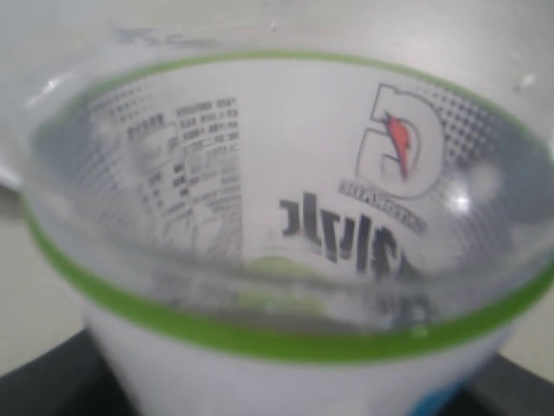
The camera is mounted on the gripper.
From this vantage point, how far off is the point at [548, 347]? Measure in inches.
7.3 in.
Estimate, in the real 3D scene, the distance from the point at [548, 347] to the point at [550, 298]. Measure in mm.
29 mm.
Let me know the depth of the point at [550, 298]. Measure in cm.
20.5 cm.
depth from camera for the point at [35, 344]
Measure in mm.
192 mm.
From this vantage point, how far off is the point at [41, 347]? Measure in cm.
19.1 cm.
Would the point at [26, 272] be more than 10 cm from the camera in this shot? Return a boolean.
True
